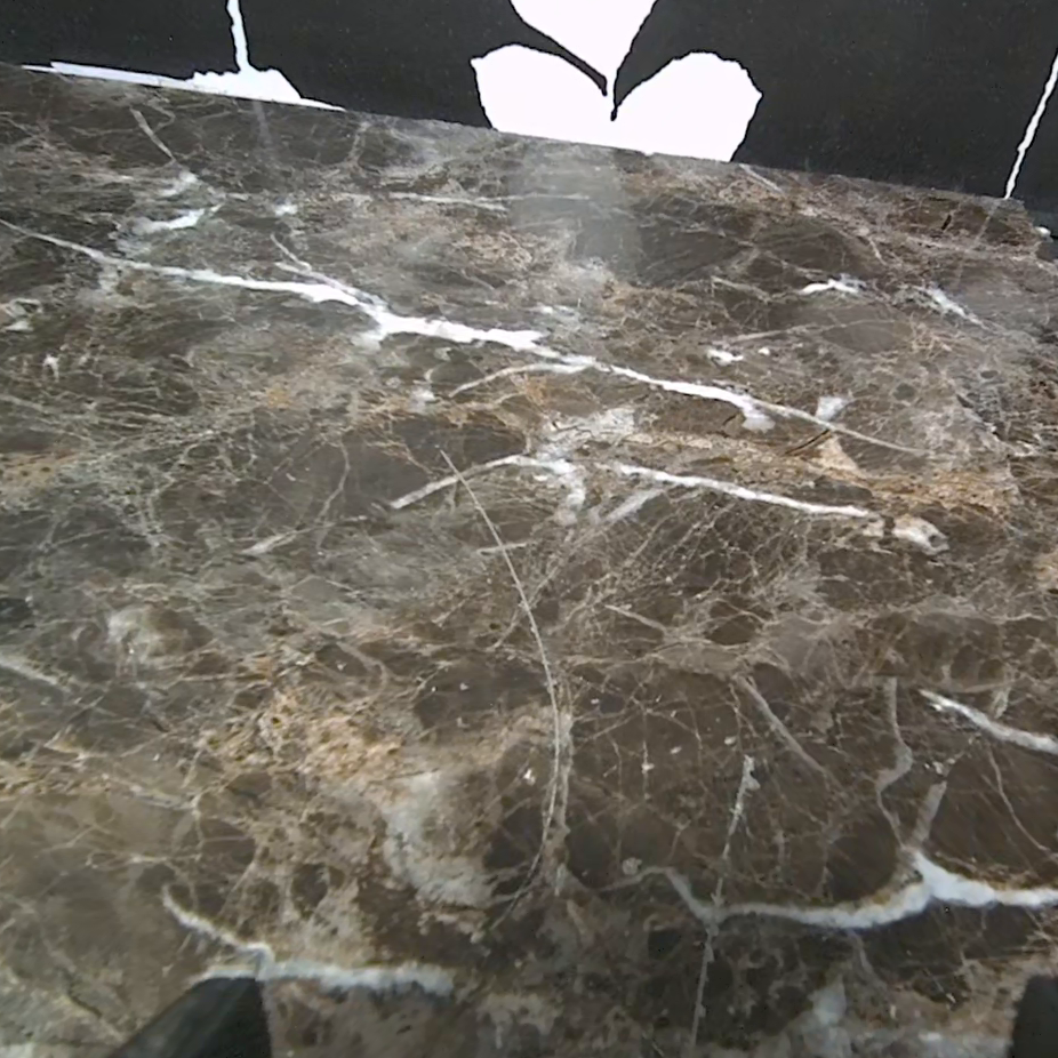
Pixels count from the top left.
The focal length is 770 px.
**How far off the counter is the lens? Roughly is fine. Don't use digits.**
seventeen centimetres

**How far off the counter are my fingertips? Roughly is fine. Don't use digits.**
seven centimetres

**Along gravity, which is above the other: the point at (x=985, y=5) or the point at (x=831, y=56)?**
the point at (x=985, y=5)

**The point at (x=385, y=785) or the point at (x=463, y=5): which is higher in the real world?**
the point at (x=463, y=5)

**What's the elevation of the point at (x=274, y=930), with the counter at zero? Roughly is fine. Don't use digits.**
zero centimetres

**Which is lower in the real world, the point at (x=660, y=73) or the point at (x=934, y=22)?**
the point at (x=660, y=73)

